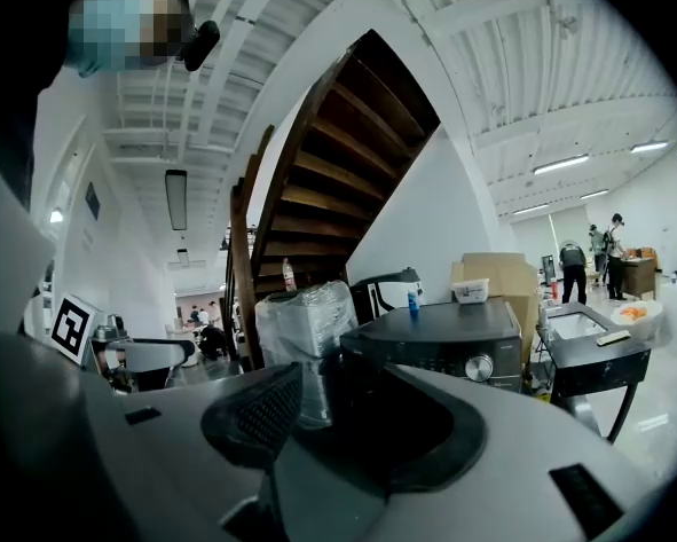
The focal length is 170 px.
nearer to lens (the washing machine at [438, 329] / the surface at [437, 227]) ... washing machine at [438, 329]
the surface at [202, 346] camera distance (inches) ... 123
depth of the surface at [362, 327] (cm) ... 74
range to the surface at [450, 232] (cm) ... 155
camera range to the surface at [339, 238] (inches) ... 82
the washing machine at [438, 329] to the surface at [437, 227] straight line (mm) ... 1497
